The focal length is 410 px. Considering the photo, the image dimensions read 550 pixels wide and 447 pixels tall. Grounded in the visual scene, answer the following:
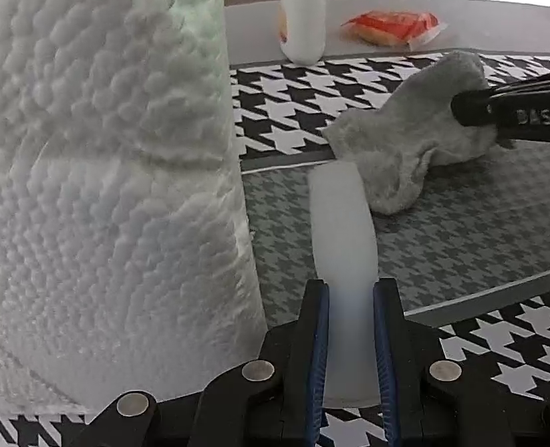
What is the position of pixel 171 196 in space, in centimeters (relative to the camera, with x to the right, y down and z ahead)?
(-1.7, -0.4, 6.6)

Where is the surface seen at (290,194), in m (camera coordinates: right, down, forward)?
(0.008, -0.015, 0.223)

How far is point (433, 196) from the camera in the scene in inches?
8.44

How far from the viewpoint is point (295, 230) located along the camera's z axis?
0.675 feet

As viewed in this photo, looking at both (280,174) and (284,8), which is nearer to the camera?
(280,174)

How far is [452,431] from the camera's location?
0.061m

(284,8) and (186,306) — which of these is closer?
(186,306)

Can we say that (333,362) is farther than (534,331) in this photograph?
No

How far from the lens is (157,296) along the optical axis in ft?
0.294

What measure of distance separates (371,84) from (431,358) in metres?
0.257

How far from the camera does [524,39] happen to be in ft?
1.173

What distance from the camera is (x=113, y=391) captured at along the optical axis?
13.1cm

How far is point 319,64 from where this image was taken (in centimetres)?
31.8

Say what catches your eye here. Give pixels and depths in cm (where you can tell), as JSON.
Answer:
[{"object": "white foam sheet", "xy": [11, 120]}, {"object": "cloth", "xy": [405, 135], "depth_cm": 22.0}]

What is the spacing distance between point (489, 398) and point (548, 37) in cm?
48.3

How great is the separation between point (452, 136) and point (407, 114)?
0.101 feet

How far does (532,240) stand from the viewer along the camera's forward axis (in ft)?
0.614

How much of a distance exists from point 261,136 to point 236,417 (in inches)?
8.37
